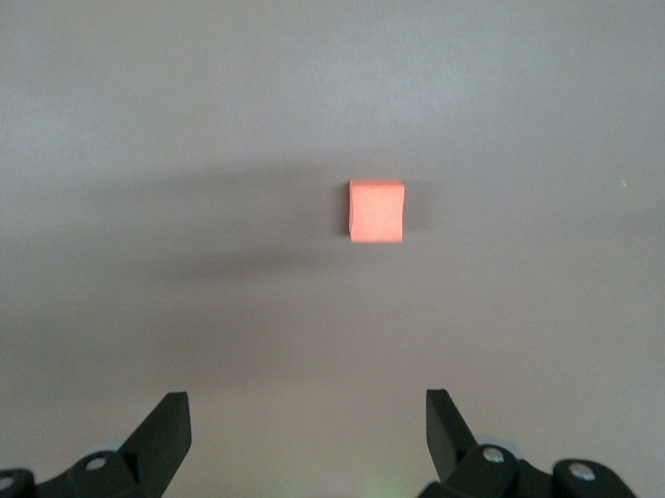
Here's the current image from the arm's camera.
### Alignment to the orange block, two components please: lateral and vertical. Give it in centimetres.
right: 6.3 centimetres and up: 8.3 centimetres

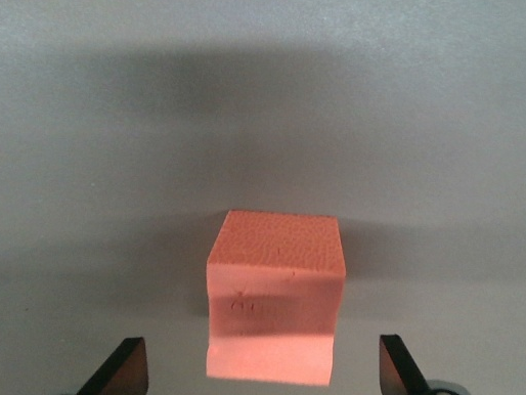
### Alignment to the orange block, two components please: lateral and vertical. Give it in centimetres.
right: 0.4 centimetres and up: 2.9 centimetres

